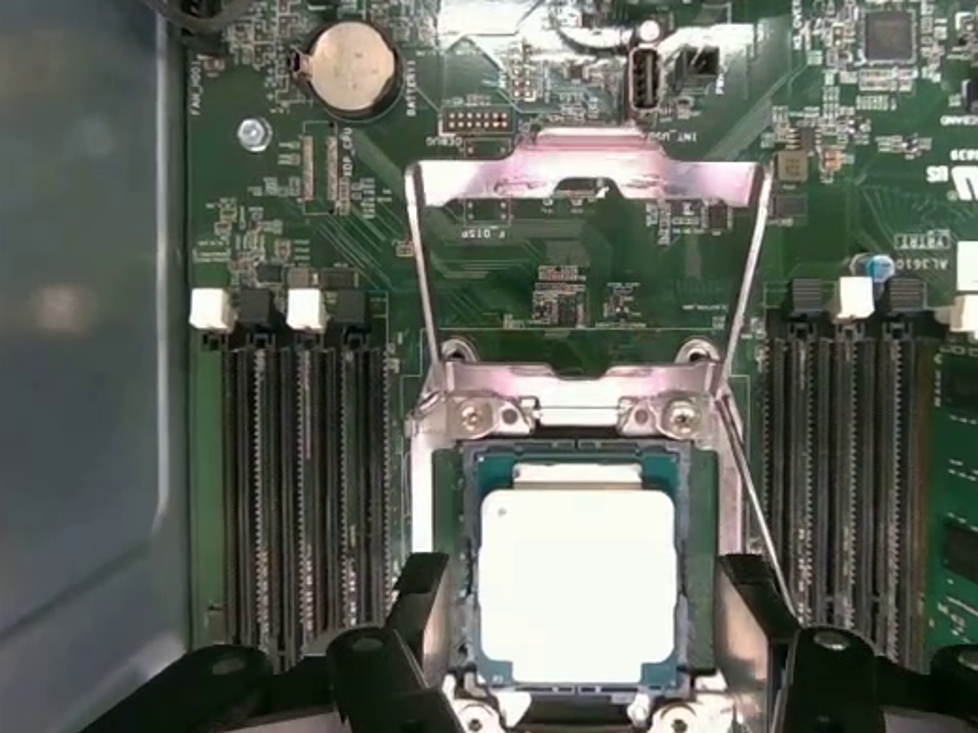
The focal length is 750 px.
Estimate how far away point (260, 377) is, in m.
0.170
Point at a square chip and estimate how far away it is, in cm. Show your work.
Pixel: (886, 29)
Opposite edges: (863, 36), (912, 36)
Size in the image = 912 − 863 = 49 px
Actual size ≈ 1.1 cm
Depth = focal length × actual size ÷ size in the image = 750 × 1.1 ÷ 49 = 16.8 cm
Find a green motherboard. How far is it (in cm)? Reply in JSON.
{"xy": [945, 114], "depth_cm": 17.0}
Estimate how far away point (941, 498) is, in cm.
15.9
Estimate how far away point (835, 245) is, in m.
0.171
